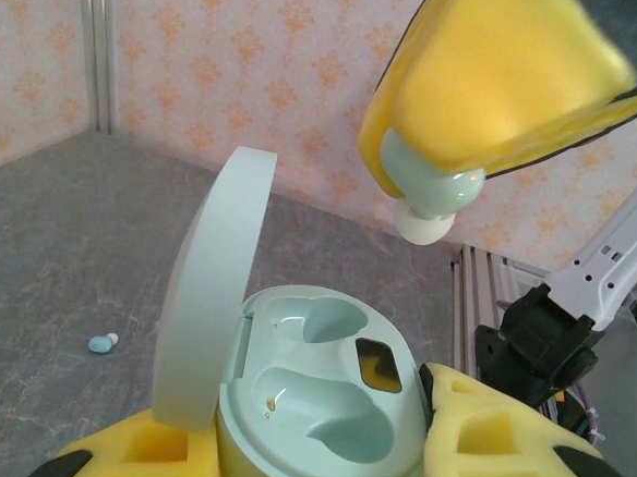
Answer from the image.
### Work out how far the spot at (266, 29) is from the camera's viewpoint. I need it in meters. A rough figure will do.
The spot at (266, 29) lies at roughly 0.68 m from the camera.

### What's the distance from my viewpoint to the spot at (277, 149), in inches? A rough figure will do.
Looking through the camera, the spot at (277, 149) is about 30 in away.

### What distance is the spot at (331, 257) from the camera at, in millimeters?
Measured from the camera, the spot at (331, 257) is 650 mm away.

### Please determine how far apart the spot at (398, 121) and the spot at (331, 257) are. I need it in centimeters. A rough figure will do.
Measured in 3D, the distance from the spot at (398, 121) to the spot at (331, 257) is 57 cm.

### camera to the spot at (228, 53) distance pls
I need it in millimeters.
In camera coordinates, the spot at (228, 53) has a depth of 717 mm.

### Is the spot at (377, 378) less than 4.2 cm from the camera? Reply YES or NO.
NO

